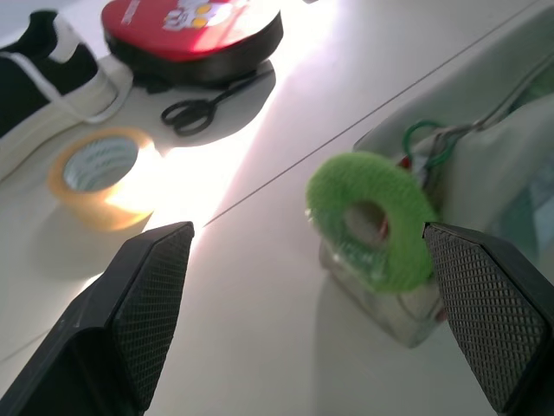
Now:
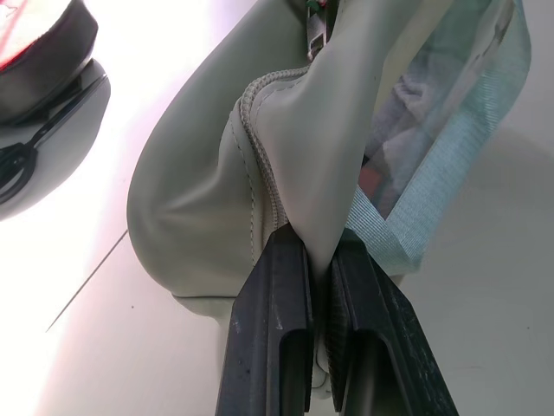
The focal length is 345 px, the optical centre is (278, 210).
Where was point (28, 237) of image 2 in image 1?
[202, 163]
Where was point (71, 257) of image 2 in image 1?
[230, 185]
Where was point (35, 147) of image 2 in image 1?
[215, 105]
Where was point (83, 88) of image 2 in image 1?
[257, 74]
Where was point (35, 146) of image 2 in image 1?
[216, 105]
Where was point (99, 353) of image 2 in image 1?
[240, 248]
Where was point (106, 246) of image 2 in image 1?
[257, 185]
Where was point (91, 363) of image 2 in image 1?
[234, 253]
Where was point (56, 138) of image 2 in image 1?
[231, 103]
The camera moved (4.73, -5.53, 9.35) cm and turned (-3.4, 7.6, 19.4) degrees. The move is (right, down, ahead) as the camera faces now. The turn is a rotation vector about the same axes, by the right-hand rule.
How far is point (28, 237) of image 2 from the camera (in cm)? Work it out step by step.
In image 1: (202, 163)
Lens distortion: small
Corrected for the turn = (202, 163) rotated by (3.4, -7.6, -19.4) degrees = (137, 177)
Parallax in x = 137 − 28 = 109 px
Pixels from centre = 137 − 278 = -141 px
Depth = (focal length × move right − pixels from centre × move ahead) / parallax = (345 × 4.73 − (-141) × 9.35) / 109 = (1631.85 − (-1318.35)) / 109 = 2950.2 / 109 = 27.1 cm
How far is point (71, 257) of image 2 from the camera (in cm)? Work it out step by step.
In image 1: (230, 185)
Lens distortion: small
Corrected for the turn = (230, 185) rotated by (3.4, -7.6, -19.4) degrees = (173, 190)
Parallax in x = 173 − 71 = 102 px
Pixels from centre = 173 − 278 = -105 px
Depth = (focal length × move right − pixels from centre × move ahead) / parallax = (345 × 4.73 − (-105) × 9.35) / 102 = (1631.85 − (-981.75)) / 102 = 2613.6 / 102 = 25.6 cm
